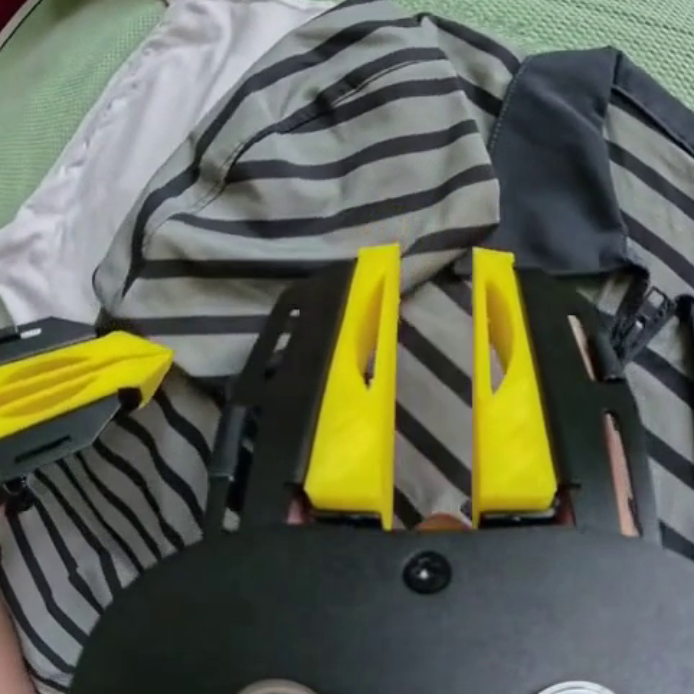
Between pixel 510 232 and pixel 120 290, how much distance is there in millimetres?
230

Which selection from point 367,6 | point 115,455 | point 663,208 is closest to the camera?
point 663,208

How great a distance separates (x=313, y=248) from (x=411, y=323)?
65 mm

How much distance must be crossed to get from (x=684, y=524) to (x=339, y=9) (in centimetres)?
37.2

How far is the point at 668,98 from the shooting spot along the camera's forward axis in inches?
6.40

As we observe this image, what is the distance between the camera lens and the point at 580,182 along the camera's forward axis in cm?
17.6

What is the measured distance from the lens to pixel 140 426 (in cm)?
26.2

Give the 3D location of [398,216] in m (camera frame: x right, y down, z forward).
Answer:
(0.026, -0.069, 0.205)

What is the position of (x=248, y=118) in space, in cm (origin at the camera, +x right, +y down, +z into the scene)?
(-6.3, -12.7, 20.8)

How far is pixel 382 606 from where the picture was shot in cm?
4.9

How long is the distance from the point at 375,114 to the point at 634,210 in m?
0.160

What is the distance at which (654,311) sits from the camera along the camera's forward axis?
0.164m

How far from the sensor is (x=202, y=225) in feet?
0.708

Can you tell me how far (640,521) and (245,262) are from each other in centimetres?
20.1

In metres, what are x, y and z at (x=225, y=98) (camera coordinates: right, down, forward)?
(-0.082, -0.145, 0.214)

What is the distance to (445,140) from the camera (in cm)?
19.6

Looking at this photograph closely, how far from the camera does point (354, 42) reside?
7.95 inches

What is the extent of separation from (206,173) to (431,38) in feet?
0.544

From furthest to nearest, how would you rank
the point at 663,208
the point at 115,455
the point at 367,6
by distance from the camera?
the point at 115,455 > the point at 367,6 > the point at 663,208

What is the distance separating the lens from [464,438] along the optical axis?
0.195 metres

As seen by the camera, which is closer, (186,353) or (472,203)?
(472,203)

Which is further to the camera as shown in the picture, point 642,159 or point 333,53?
point 333,53

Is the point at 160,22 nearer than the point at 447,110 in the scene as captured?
No
